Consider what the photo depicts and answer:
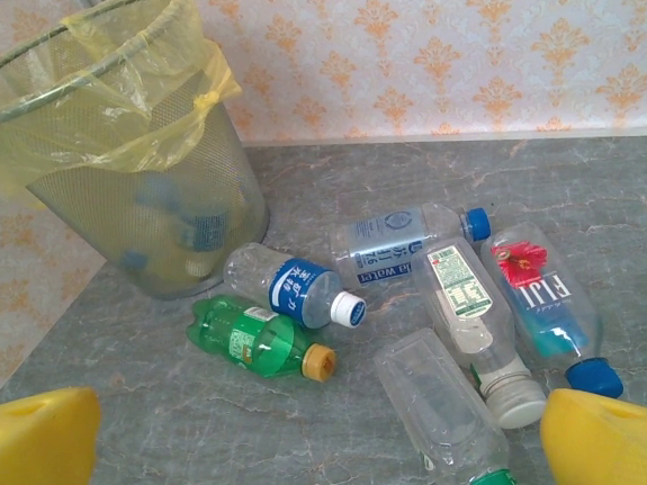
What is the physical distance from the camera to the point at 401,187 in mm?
569

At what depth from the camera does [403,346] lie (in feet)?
1.142

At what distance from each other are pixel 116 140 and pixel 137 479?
1.015 ft

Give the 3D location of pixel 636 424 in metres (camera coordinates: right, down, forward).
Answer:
(0.053, 0.031, 0.074)

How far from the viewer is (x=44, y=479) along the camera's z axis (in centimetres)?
7.6

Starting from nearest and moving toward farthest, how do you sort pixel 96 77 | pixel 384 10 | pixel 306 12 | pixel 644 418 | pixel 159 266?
1. pixel 644 418
2. pixel 96 77
3. pixel 159 266
4. pixel 384 10
5. pixel 306 12

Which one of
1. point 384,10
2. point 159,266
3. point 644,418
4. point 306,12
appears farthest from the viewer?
point 306,12

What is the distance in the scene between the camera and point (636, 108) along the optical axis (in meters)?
0.527

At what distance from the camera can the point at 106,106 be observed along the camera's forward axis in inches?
14.11

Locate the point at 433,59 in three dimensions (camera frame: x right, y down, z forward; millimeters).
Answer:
(144, -240, 575)

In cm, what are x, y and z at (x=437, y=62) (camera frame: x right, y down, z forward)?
(14.9, -23.6, 57.7)

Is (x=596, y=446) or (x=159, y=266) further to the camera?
(x=159, y=266)

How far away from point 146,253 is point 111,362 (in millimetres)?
139

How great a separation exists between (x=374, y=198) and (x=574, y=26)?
0.966 feet

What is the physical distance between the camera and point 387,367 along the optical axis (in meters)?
0.342

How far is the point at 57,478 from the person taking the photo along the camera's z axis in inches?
3.12

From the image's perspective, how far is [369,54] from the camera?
1.982ft

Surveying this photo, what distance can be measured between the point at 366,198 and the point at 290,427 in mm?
301

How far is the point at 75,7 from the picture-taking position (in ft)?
2.187

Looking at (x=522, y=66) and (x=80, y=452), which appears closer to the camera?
(x=80, y=452)

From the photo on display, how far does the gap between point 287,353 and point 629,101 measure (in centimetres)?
49.7

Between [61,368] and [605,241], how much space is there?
625 millimetres

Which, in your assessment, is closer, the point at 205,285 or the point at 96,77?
the point at 96,77
